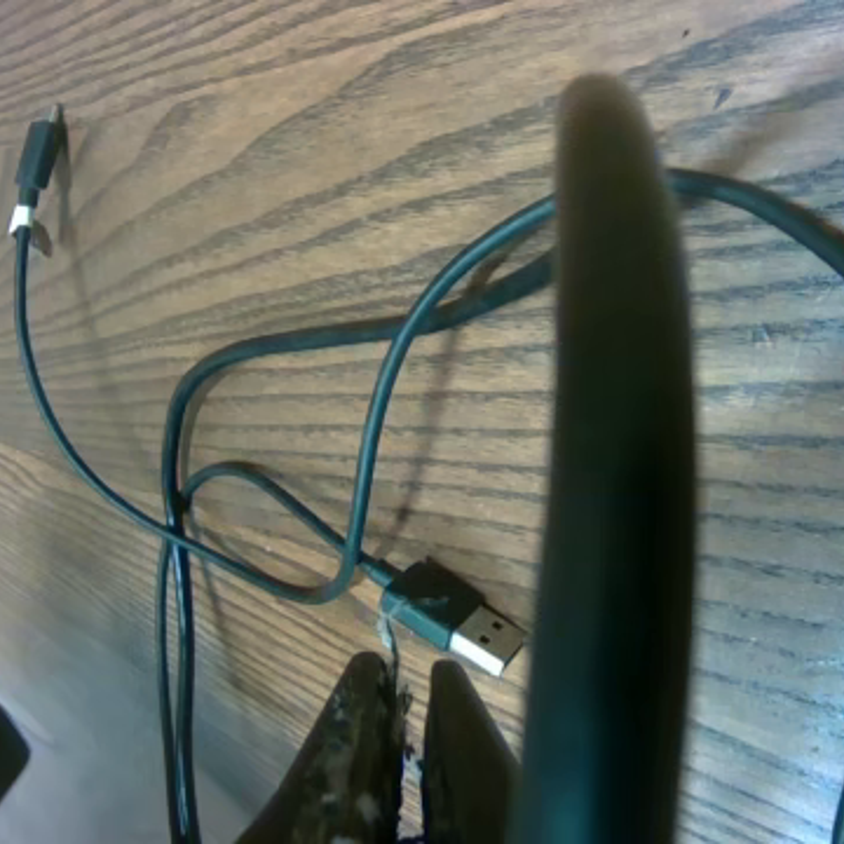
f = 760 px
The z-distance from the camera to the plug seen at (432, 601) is 16.7 cm.
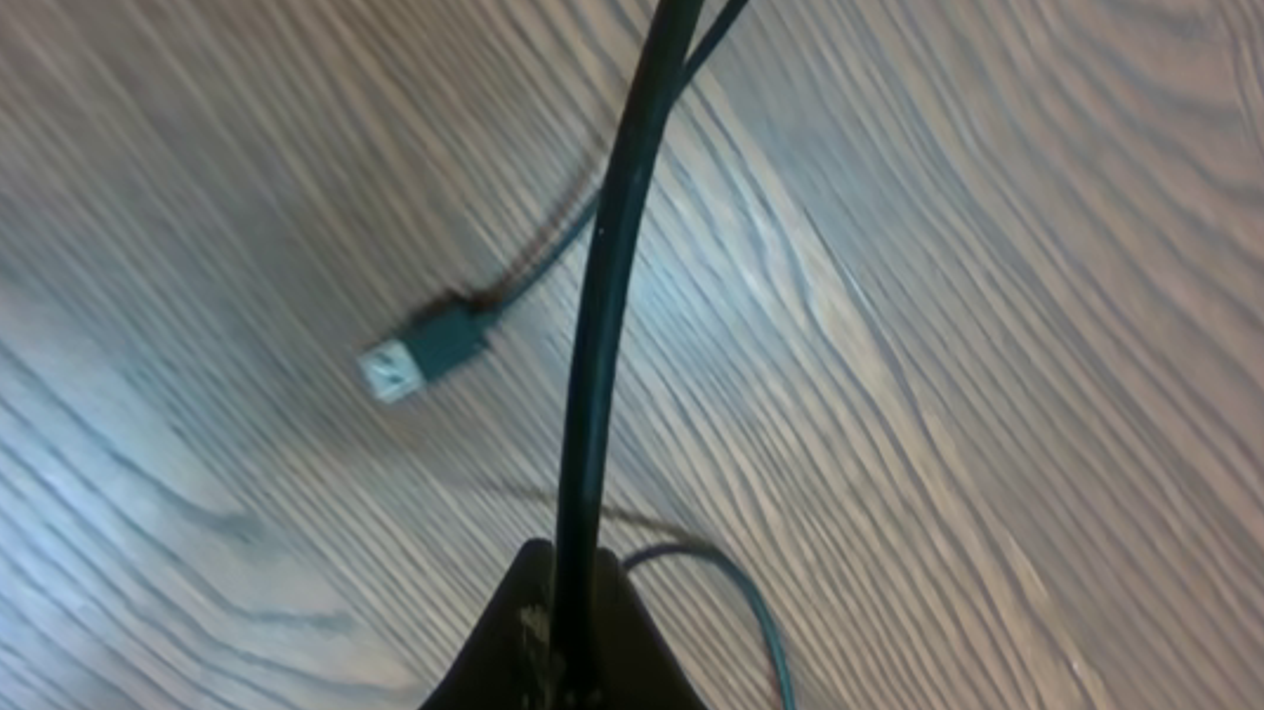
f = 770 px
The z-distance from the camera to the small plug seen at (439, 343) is 19.1 cm.
